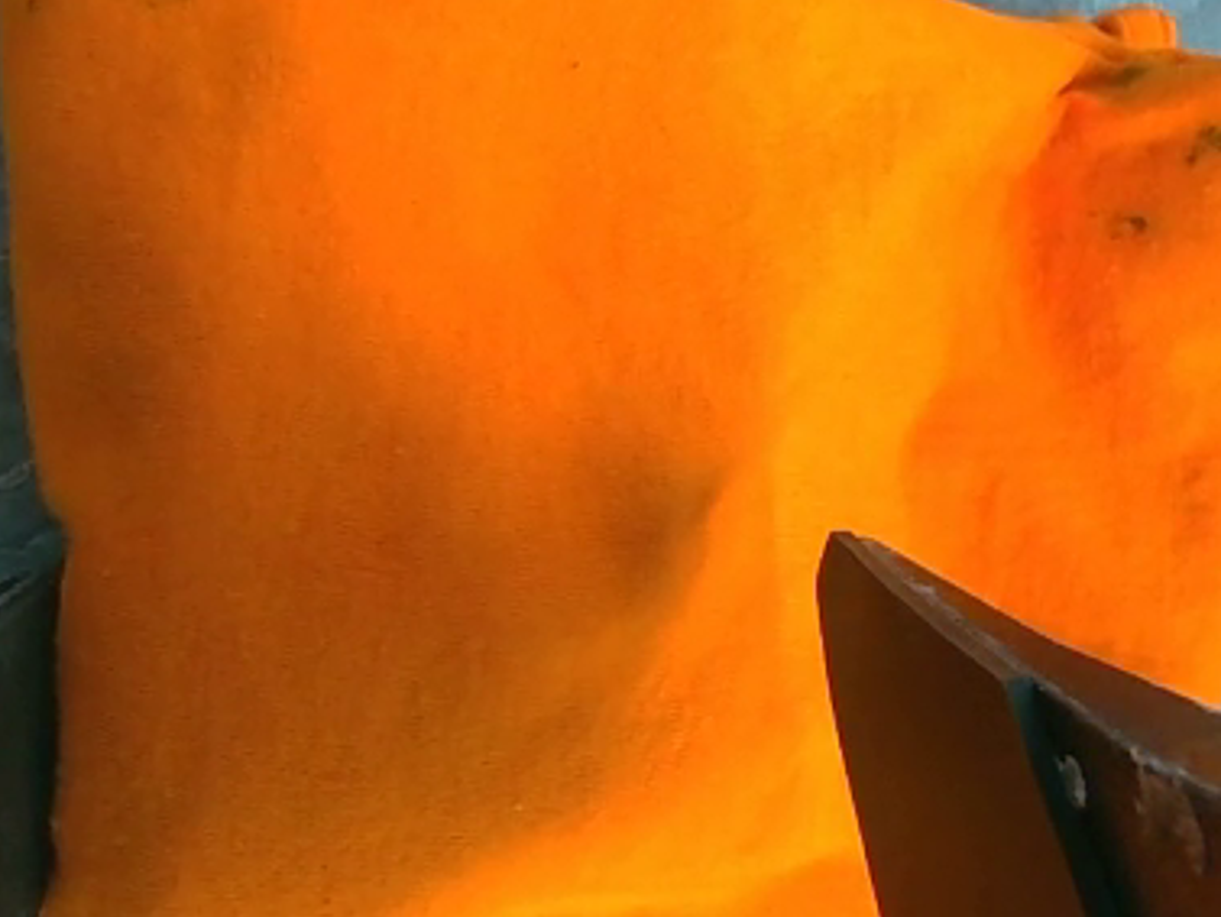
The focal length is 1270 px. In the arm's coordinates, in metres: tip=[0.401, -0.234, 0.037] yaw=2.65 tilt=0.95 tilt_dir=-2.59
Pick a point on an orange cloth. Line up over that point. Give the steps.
Orange cloth: pixel (497, 273)
Where the gripper would land: (418, 564)
Error right in the image ≈ 0.013 m
Error up in the image ≈ 0.035 m
Image right, in the arm's axes = (cos(yaw), sin(yaw)) = (cos(2.65), sin(2.65)) = (-0.882, 0.472)
Image up, in the arm's axes = (-sin(yaw), cos(yaw)) = (-0.472, -0.882)
Move = error right × image right + error up × image up = 0.013 × (-0.882, 0.472) + 0.035 × (-0.472, -0.882) = (-0.028, -0.025) m
Goal = tip + move = (0.401, -0.234) + (-0.028, -0.025) = (0.373, -0.259) m
Distance to move = √((-0.028)² + (-0.025)²) = 0.038 m
Lined up before moving (within 0.02 m)? 0.038 ≥ 0.02, so no
